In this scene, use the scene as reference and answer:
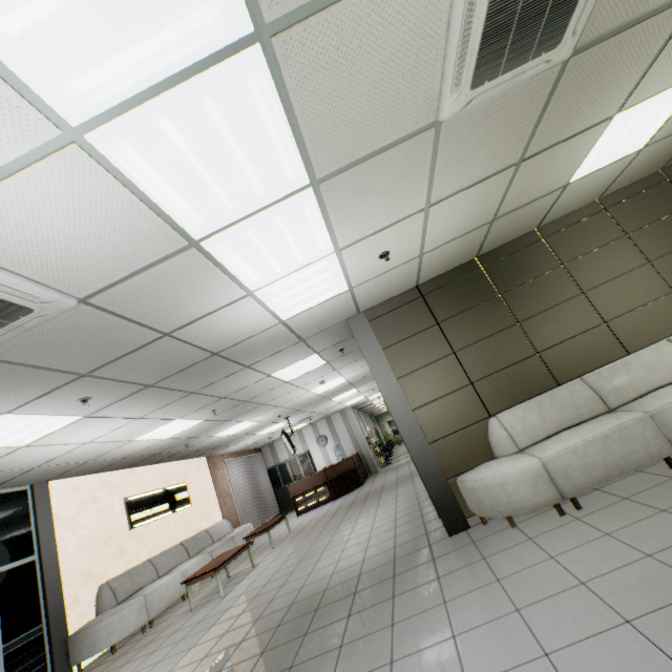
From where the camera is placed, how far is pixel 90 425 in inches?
196

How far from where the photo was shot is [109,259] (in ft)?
7.69

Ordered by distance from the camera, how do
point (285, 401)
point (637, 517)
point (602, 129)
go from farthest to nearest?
point (285, 401)
point (602, 129)
point (637, 517)

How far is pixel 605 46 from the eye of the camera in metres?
2.44

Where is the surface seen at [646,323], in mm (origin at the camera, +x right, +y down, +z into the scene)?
(4224, -164, 4574)

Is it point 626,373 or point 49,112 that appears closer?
point 49,112

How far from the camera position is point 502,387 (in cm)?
469

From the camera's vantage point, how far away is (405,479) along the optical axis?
1024cm

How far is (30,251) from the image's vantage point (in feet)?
6.69

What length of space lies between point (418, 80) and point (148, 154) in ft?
5.42

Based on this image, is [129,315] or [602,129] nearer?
[129,315]

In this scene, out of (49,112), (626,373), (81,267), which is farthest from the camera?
(626,373)

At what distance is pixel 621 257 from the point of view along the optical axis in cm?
485

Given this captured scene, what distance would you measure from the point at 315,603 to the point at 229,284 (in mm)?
3985

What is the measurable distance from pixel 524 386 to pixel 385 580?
3.03 meters

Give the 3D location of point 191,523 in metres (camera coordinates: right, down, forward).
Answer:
(-4.30, 5.59, 10.02)

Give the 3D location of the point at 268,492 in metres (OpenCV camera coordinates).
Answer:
(-3.09, 7.16, 15.32)

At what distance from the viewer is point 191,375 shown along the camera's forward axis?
4.82 m

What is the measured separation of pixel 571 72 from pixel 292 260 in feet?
8.66

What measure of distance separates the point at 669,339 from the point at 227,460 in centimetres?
1334

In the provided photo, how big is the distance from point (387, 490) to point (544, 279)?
23.8ft

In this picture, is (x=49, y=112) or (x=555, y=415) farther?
(x=555, y=415)

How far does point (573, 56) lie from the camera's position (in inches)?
94.8
